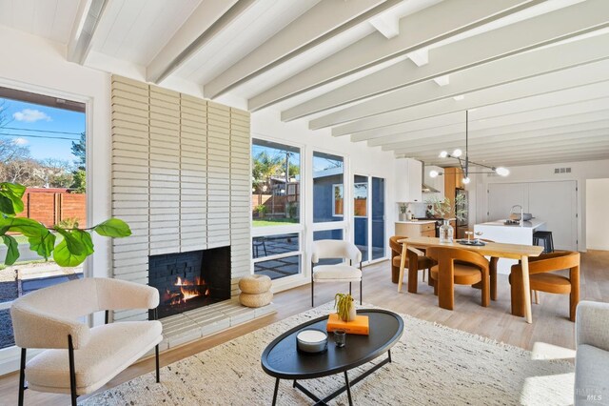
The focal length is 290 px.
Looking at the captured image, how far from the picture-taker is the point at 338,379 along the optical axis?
7.02ft

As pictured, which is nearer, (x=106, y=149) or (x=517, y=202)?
(x=106, y=149)

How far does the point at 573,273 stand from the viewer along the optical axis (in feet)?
10.6

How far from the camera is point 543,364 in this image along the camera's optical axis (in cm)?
235

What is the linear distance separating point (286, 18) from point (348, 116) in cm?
213

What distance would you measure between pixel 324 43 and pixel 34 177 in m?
2.67

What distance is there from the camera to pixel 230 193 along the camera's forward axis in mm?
3643

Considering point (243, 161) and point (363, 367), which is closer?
point (363, 367)

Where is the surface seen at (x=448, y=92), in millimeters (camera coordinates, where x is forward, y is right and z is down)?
(3025, 1506, -1148)

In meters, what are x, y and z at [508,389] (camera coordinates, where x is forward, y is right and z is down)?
(2.05, 1.45, 1.32)

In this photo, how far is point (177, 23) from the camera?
7.09 ft

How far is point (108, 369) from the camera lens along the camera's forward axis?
1646 millimetres

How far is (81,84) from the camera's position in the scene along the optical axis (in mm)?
2611

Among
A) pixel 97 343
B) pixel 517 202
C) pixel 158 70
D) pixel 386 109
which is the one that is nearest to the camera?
pixel 97 343

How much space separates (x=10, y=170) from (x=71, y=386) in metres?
1.91

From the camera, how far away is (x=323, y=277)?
3590 millimetres

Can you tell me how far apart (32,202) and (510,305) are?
5305 millimetres

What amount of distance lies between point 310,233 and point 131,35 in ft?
11.4

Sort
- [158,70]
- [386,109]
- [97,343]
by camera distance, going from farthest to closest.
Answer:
[386,109] > [158,70] > [97,343]

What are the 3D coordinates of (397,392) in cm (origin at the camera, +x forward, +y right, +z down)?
(202, 65, 132)

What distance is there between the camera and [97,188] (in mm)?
2674

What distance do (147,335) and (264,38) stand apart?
235 centimetres

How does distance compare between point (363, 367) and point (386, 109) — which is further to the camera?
point (386, 109)
